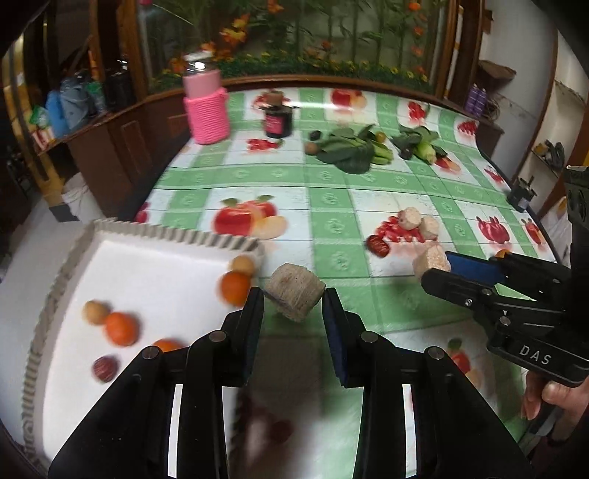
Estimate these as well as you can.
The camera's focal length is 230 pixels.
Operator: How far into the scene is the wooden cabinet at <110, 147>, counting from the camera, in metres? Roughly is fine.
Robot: 0.93
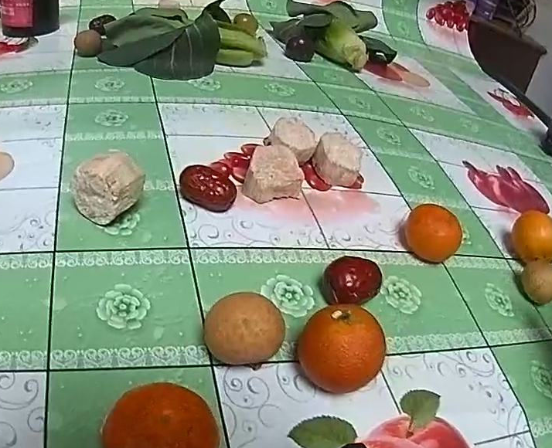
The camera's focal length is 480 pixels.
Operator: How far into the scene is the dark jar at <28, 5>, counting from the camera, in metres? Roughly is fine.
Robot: 0.37
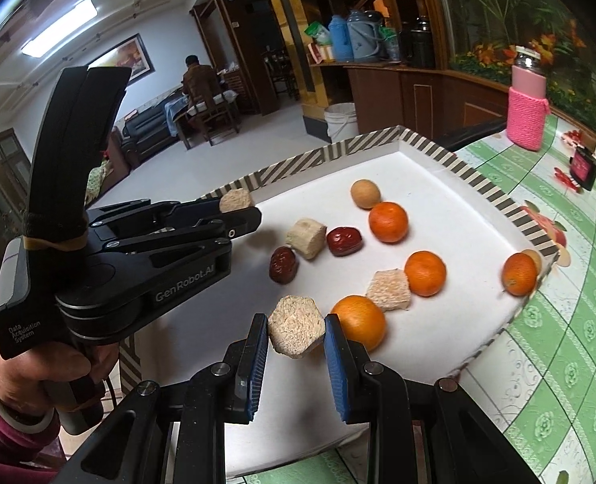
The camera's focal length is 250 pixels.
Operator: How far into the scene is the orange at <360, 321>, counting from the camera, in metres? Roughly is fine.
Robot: 0.13
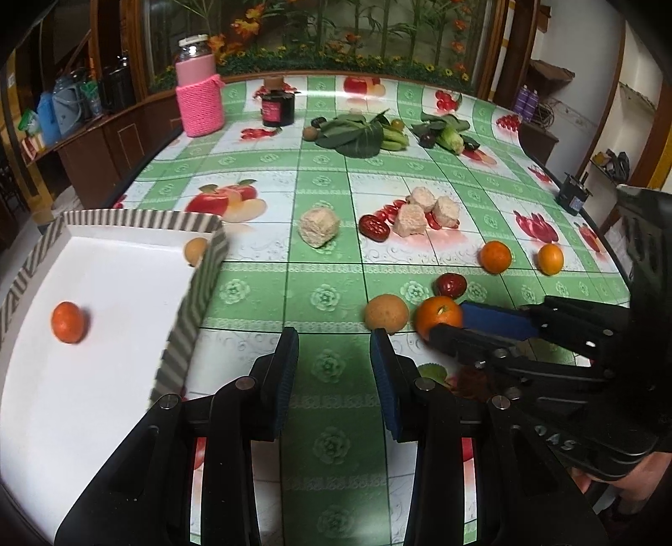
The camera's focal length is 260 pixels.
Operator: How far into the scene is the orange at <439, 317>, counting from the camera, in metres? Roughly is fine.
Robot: 0.15
